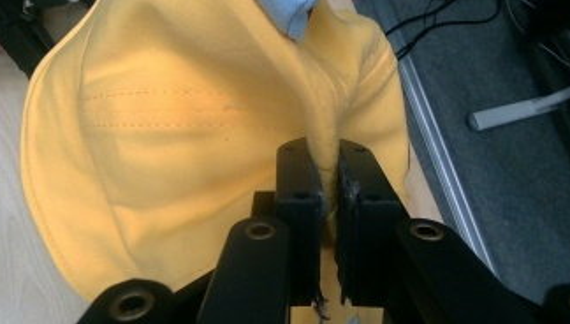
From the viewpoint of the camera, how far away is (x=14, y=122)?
37.1 centimetres

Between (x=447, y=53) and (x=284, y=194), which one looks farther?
(x=447, y=53)

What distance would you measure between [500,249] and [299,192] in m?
1.499

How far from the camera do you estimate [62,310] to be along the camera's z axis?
35.0 cm

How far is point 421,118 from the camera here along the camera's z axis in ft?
4.476

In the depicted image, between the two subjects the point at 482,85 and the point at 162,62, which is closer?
the point at 162,62

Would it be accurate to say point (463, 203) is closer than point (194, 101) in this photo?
No

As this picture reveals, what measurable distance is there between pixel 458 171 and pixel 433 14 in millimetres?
641

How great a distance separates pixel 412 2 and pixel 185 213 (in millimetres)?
1587

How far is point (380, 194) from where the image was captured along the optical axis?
80mm

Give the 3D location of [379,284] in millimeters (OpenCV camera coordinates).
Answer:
(20, 26, 82)

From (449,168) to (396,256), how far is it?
139.6 centimetres

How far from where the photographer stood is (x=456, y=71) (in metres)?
1.484

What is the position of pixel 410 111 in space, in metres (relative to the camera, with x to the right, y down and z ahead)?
(0.447, -0.178, 1.356)

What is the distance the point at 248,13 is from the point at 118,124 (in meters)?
0.076

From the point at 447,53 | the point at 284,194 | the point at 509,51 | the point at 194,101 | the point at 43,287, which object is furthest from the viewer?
the point at 509,51

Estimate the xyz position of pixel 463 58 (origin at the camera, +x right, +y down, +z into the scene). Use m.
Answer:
(0.711, -0.410, 1.512)

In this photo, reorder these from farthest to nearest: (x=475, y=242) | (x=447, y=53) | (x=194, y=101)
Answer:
(x=447, y=53) > (x=475, y=242) > (x=194, y=101)

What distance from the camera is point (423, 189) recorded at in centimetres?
52.9

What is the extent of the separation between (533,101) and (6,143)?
68.85 inches

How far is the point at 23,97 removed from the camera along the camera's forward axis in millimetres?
379

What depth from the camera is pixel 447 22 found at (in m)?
1.531

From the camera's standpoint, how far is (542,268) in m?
1.391
